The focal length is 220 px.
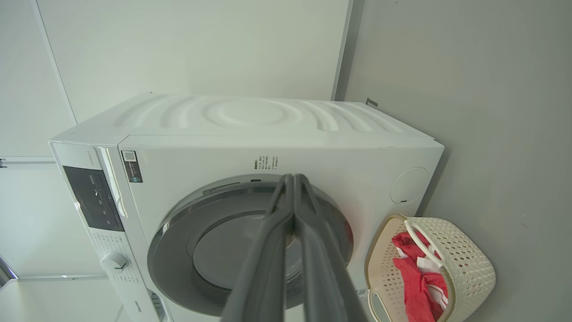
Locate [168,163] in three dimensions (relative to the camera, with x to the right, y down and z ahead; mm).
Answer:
(-212, -23, 394)

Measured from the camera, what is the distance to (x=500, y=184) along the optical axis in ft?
1.349

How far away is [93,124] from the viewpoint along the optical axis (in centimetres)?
43.7

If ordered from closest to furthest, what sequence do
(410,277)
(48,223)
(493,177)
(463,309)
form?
(463,309) < (493,177) < (410,277) < (48,223)

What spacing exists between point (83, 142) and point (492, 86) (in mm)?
789

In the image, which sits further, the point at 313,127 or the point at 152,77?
the point at 152,77

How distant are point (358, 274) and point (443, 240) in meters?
0.273

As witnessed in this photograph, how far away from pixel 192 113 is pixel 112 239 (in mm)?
334

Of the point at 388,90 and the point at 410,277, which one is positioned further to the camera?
the point at 388,90

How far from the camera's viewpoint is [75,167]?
1.245 feet

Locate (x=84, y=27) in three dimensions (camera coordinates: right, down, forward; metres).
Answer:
(-0.713, -0.524, 0.738)

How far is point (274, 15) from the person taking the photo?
2.594 feet

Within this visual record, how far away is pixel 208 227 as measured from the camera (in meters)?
0.441

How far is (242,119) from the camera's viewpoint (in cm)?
52.1

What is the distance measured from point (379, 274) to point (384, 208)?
22.1 cm

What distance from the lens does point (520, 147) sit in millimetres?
380

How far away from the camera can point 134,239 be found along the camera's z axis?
461mm

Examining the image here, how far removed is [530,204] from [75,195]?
829 millimetres

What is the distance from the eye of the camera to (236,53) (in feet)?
2.761

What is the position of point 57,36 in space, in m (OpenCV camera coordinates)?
(-0.819, -0.498, 0.736)

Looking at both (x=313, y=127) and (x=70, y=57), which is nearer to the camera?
(x=313, y=127)

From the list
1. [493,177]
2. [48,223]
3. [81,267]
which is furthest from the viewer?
[81,267]

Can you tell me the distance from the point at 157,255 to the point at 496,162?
0.708 meters
